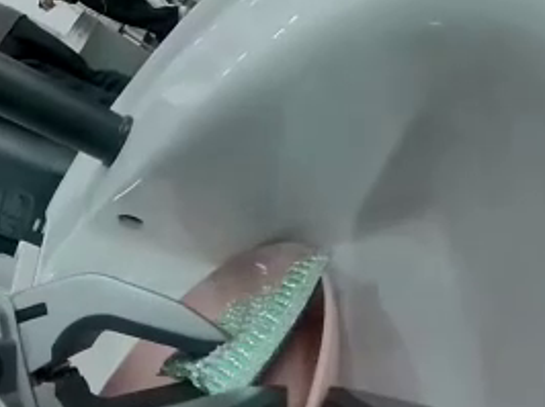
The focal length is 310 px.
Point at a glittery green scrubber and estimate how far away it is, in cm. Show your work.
Pixel: (259, 324)
Edge pixels: (196, 385), (325, 269)
Apparent size = √((325 - 196)² + (385 - 269)²) = 173 px
Physical size ≈ 9.0 cm
Distance from the camera = focal length · physical size / apparent size = 310 · 9.0 / 173 = 16.1 cm
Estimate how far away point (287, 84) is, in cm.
12.2
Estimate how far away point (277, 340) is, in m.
0.148
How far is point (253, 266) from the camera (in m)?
0.205
